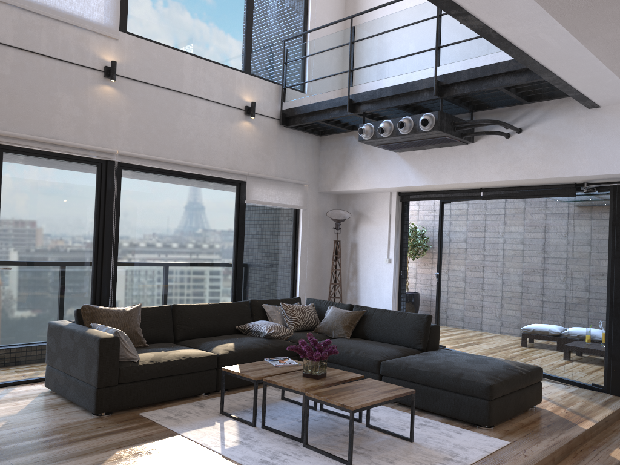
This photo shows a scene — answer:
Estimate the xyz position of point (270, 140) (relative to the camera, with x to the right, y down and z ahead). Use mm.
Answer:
(-480, -1237, 6602)

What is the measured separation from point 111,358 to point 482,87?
390 cm

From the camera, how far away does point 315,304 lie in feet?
20.3

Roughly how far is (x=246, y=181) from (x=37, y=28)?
262cm

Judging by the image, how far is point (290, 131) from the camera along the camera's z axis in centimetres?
683

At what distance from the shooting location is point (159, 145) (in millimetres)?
5510

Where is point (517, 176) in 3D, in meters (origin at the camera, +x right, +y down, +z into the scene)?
(2.06, -0.64, 5.35)

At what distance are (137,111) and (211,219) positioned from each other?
1420 millimetres

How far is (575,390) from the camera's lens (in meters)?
5.27

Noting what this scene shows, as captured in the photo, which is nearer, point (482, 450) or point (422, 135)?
point (482, 450)

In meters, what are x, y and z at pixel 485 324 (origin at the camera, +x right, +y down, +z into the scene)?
(2.16, 1.02, 6.58)

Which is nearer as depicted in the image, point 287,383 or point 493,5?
point 493,5

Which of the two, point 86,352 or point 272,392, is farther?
point 272,392

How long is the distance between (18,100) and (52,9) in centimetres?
89

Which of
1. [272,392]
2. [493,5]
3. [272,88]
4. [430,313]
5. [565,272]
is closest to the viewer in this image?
[493,5]

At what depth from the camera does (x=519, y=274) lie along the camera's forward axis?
6.18m

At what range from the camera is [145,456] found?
3.21m

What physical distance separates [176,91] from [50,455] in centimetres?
375

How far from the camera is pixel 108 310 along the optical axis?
4.52 meters

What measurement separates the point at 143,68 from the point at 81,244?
185 centimetres

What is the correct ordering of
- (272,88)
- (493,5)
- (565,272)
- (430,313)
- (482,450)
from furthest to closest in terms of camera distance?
(430,313), (272,88), (565,272), (482,450), (493,5)

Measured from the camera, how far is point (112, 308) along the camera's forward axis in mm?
4576

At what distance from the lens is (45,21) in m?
4.69
